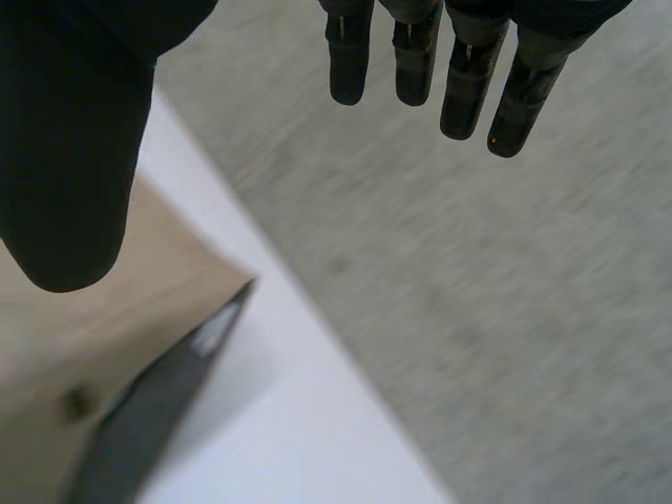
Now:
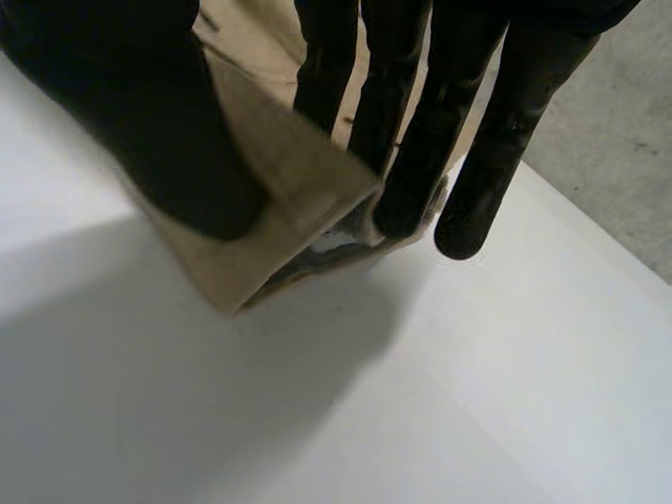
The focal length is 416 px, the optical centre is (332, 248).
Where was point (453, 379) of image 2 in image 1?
out of view
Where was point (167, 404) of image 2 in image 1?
out of view
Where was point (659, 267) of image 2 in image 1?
[448, 483]
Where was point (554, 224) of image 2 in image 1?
[354, 433]
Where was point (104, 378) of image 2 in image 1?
out of view
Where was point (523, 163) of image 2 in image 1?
[343, 354]
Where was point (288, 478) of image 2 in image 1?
out of view
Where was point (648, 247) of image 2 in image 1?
[441, 461]
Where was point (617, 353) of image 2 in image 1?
out of view
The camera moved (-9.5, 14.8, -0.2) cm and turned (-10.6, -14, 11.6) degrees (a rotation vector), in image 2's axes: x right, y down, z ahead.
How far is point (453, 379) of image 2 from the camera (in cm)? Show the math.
Match in image 1: out of view, so can't triangulate
Depth: about 32.7 cm
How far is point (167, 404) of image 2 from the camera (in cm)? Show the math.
Match in image 1: out of view, so can't triangulate
Depth: about 22.5 cm
